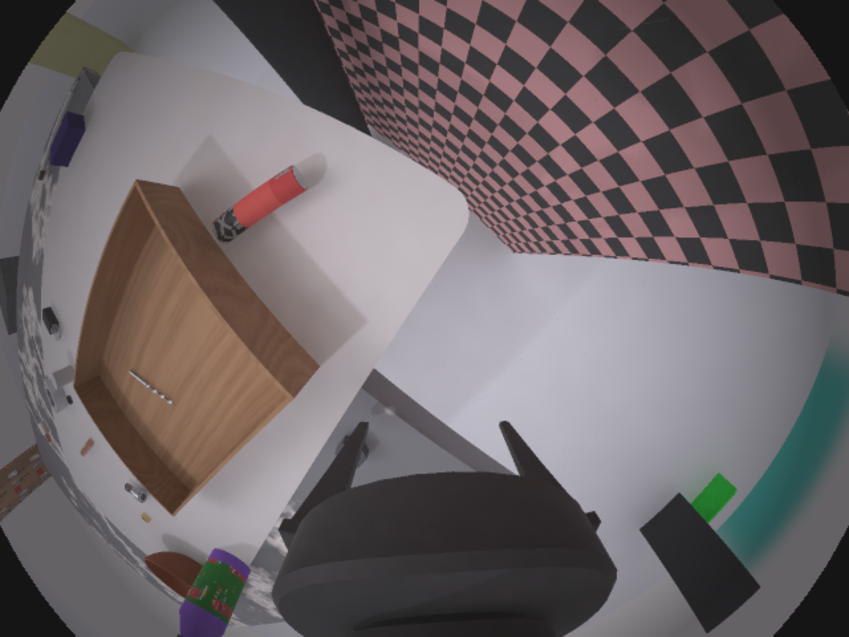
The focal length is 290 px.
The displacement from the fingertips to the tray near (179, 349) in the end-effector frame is 6.1 in left, 1.4 in up and 0.0 in back.
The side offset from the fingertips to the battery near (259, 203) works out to 3.1 in left.
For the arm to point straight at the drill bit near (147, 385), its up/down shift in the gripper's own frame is 0.3 in up.
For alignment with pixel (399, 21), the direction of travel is left.
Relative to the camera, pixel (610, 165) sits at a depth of 8.3 in.
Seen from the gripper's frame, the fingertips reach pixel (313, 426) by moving 2.7 in left, 0.3 in down and 0.2 in forward.
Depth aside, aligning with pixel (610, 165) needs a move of 6.7 in right and 7.2 in up.
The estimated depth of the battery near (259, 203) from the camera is 4.3 in.
